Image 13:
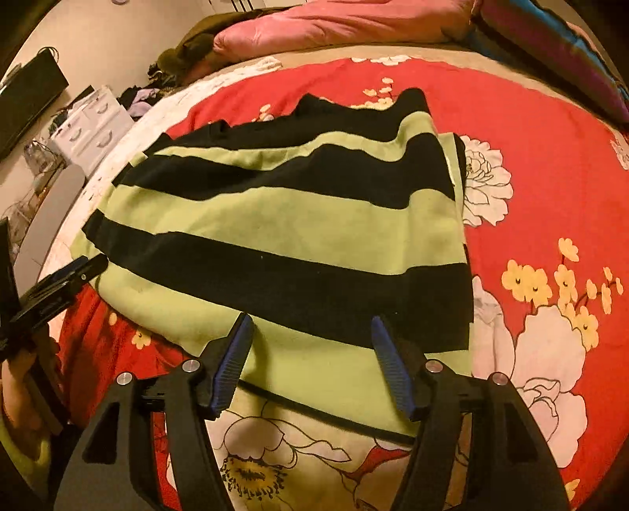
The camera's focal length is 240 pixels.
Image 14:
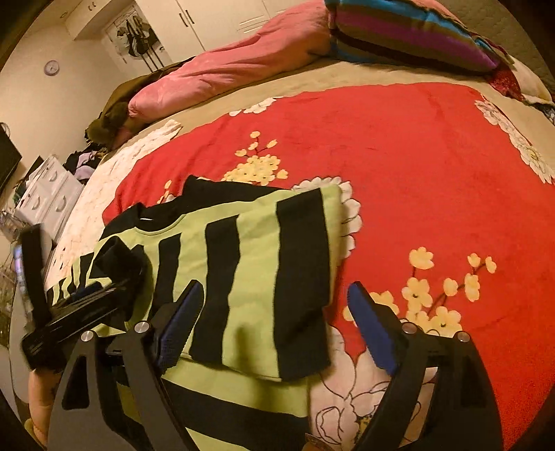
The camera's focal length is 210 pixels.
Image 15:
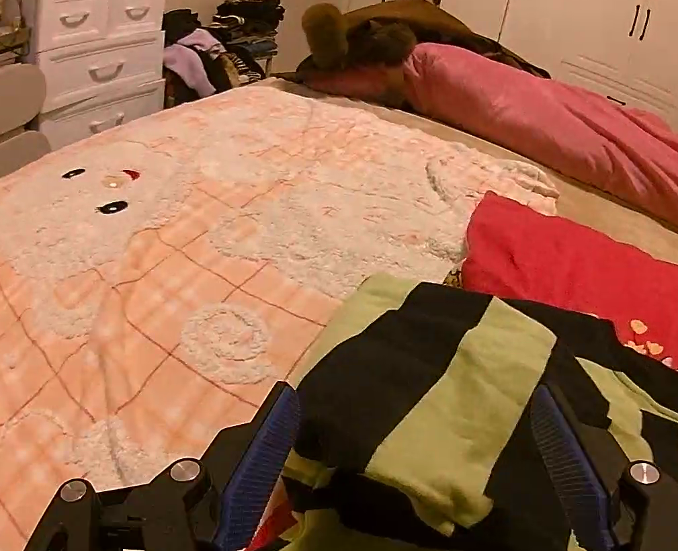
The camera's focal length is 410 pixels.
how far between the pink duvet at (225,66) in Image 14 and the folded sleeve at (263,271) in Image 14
The distance of the pink duvet at (225,66) in Image 14 from the folded sleeve at (263,271) in Image 14 is about 66.3 cm.
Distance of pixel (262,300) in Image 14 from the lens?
Pixel (262,300) in Image 14 has a depth from the camera of 15.8 cm.
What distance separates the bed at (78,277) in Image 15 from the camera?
The bed at (78,277) in Image 15 is at a depth of 28.8 cm.
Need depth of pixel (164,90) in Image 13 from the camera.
Pixel (164,90) in Image 13 sits 129.0 cm from the camera.
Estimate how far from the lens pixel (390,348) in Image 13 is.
Pixel (390,348) in Image 13 has a depth from the camera of 8.6 cm.
